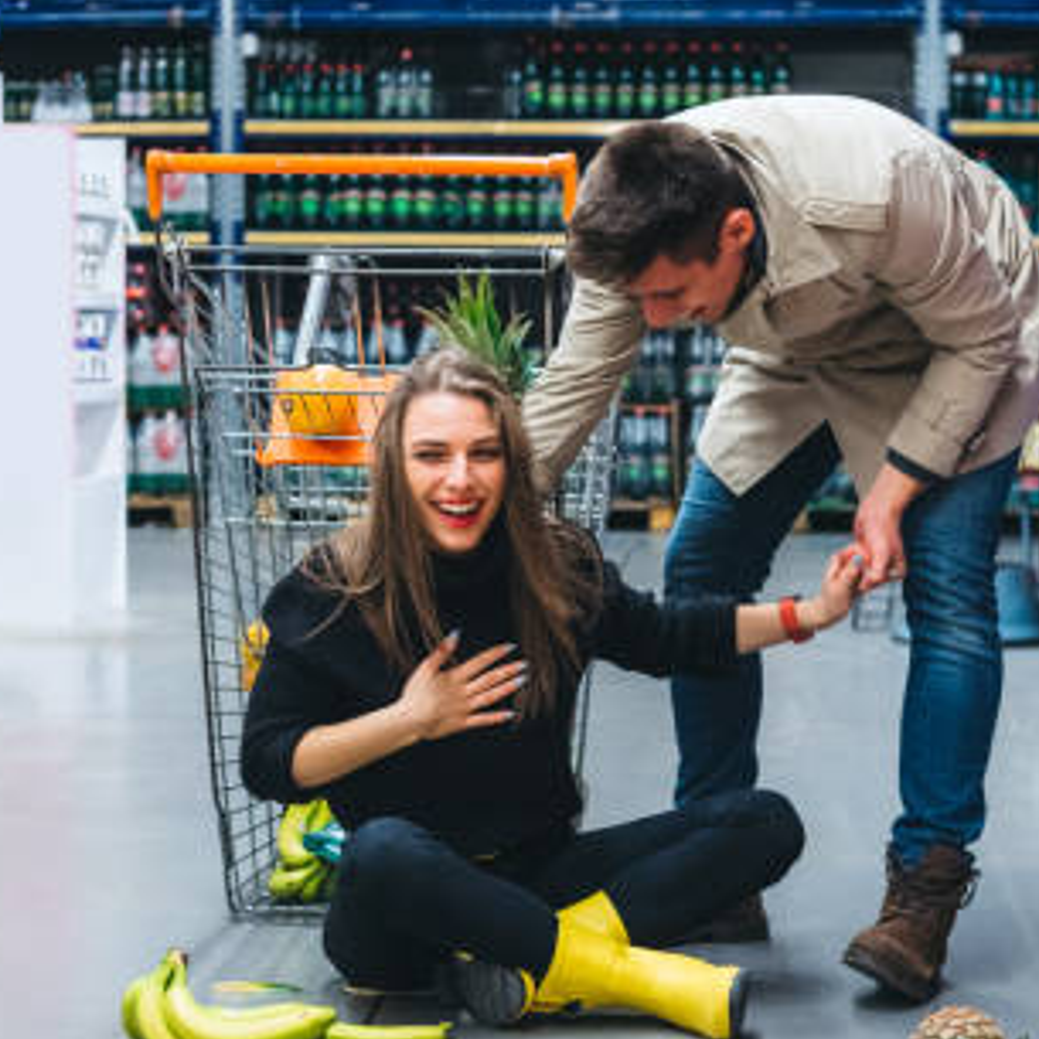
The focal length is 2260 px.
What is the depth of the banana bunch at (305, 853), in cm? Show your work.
Edges: (314, 801), (299, 904)
Actual size ~ 16.3 cm
Apparent size = sqrt((314 - 299)**2 + (904 - 801)**2) = 104 px
Depth = focal length * actual size / apparent size = 2260 * 16.3 / 104 = 354.2 cm
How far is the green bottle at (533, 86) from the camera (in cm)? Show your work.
Edges: (534, 54), (533, 119)
Actual size ~ 29.9 cm
Apparent size = sqrt((534 - 533)**2 + (119 - 54)**2) = 65 px
Depth = focal length * actual size / apparent size = 2260 * 29.9 / 65 = 1039.6 cm
